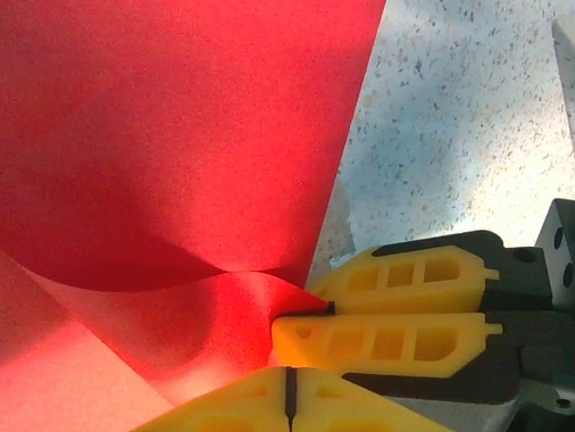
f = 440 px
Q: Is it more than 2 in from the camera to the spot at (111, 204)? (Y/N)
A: Y
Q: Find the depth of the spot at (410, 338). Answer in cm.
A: approximately 10.9 cm
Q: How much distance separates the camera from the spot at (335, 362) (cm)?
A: approximately 11.2 cm
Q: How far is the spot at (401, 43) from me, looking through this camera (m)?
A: approximately 0.144 m
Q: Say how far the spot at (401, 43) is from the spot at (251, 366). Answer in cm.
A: approximately 11.3 cm
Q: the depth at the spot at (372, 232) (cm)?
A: approximately 16.4 cm
